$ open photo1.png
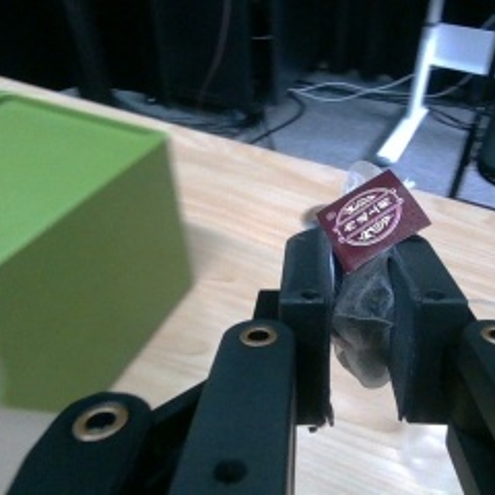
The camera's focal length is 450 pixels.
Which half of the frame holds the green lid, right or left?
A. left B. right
A.
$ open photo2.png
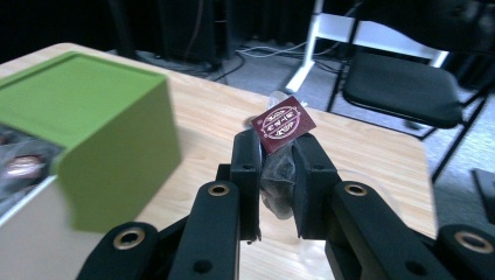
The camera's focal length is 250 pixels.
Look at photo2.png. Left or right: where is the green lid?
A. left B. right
A.
